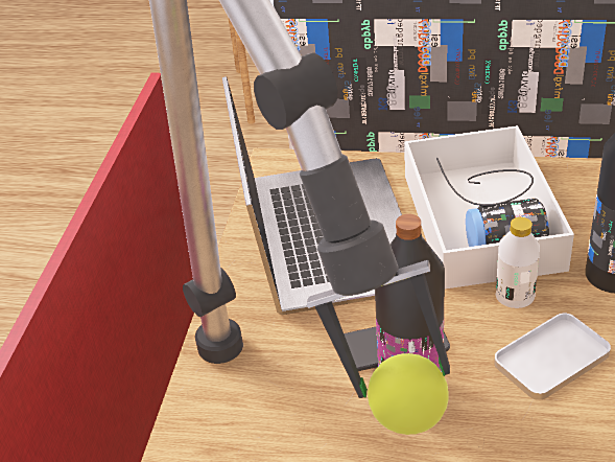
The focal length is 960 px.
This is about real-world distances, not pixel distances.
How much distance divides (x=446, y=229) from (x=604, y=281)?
27.3 centimetres

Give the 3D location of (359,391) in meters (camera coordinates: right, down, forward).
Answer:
(0.052, 0.160, 0.953)

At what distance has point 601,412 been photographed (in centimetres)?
128.9

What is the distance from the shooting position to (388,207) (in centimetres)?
164.2

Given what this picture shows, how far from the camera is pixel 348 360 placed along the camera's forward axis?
0.942m

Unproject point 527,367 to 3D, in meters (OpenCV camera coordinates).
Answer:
(0.312, 0.193, 1.356)

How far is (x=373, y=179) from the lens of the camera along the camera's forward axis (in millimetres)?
1707

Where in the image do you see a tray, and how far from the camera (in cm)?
[551,355], 136.9 cm

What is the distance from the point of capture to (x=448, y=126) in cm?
211.2

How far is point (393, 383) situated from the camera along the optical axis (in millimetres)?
920

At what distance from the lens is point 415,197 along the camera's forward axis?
5.398 feet

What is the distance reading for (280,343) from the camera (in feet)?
4.705

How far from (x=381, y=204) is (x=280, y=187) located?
7.41 inches

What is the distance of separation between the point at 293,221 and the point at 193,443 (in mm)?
471
